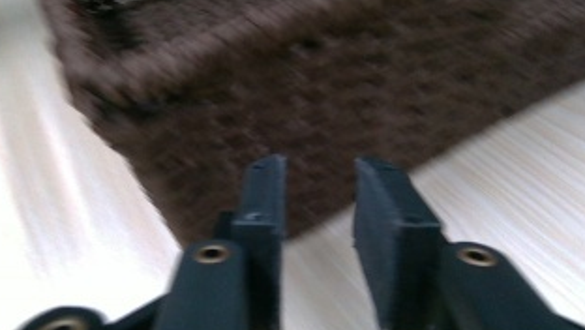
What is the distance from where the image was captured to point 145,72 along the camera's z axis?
0.356 ft

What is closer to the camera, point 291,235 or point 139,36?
point 291,235

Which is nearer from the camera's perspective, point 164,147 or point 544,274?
point 164,147

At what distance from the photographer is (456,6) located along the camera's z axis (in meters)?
0.151

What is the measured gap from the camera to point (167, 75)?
4.35 inches

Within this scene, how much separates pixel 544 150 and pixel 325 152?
0.434ft

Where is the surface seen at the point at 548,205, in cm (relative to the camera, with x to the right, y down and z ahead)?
(12.4, 2.0, 20.1)

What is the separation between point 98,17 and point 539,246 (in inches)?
13.19

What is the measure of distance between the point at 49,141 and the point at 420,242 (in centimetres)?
24.6

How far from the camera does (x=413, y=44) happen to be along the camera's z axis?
0.153 m

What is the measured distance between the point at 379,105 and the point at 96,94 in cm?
10.7

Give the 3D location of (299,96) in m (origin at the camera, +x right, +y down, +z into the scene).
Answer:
(0.002, -0.024, 0.141)

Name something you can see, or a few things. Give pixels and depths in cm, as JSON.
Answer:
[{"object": "basket", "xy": [351, 75], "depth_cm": 14.7}]

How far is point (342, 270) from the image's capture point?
0.185 metres

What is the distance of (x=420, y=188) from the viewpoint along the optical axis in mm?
211

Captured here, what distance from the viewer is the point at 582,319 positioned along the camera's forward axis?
0.550ft

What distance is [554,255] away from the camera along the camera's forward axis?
0.607 feet

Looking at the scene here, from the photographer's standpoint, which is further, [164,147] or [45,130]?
[45,130]
